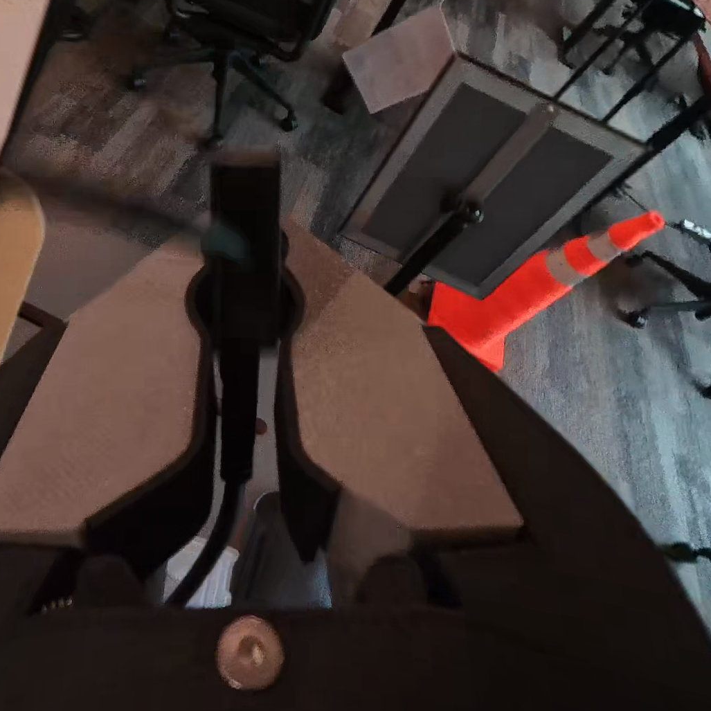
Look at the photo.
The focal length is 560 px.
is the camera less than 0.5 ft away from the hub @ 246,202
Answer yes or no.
yes
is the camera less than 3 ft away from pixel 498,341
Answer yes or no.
no
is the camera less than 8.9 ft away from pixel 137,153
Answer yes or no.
yes
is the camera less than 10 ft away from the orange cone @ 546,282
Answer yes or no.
yes
